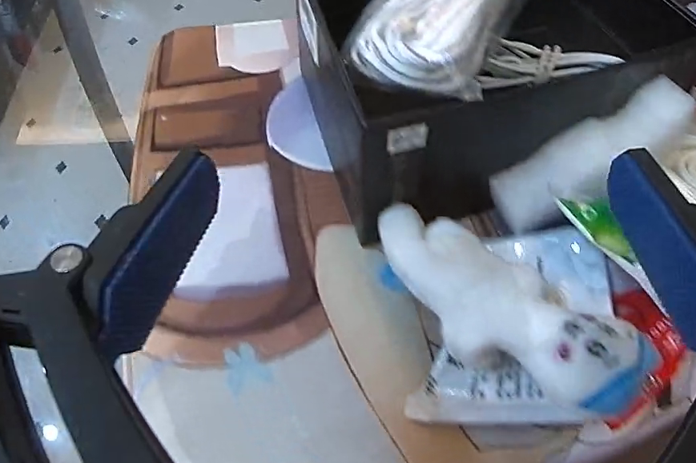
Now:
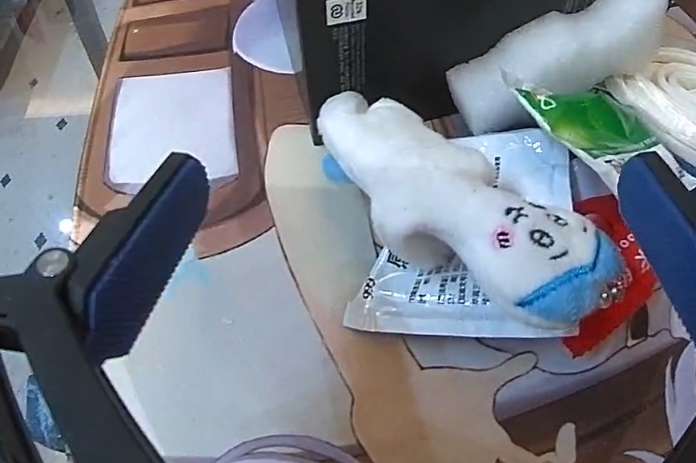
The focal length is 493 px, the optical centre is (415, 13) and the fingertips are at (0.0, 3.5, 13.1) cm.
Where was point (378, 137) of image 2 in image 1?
[449, 268]
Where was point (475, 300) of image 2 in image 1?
[530, 394]
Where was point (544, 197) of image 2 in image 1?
[586, 299]
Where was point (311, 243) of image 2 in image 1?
[368, 344]
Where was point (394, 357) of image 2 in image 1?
[453, 442]
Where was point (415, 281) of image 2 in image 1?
[472, 378]
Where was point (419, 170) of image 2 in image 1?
[488, 295]
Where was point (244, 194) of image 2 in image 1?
[298, 297]
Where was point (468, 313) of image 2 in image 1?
[524, 405]
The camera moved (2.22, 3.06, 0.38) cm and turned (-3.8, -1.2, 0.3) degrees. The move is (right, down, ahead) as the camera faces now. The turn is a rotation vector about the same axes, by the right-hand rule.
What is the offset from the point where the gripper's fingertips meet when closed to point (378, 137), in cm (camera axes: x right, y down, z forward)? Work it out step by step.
Match in image 1: (449, 268)
Lens distortion: too large to triangulate
Estimated depth ≈ 13.1 cm
Right of the camera = (x - centre x) × depth / focal length = (378 - 415) × 13.1 / 493 = -1.0 cm
Down from the camera = (y - centre y) × depth / focal length = (137 - 13) × 13.1 / 493 = 3.3 cm
From the fingertips = (right, down, depth) - fingertips = (-1.0, 3.3, 13.1) - (0.0, 3.5, 13.1) = (-1.0, -0.2, 0.0) cm
Is that point where the fingertips would close? yes
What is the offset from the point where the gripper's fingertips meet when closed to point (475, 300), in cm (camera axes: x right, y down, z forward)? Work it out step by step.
Match in image 1: (530, 394)
Lens distortion: too large to triangulate
Estimated depth ≈ 11.7 cm
Right of the camera ≈ 1.6 cm
Down from the camera ≈ 7.8 cm
From the fingertips = (right, down, depth) - fingertips = (1.6, 7.8, 11.7) - (0.0, 3.5, 13.1) = (1.6, 4.3, -1.4) cm
Is that point where the fingertips would close? no
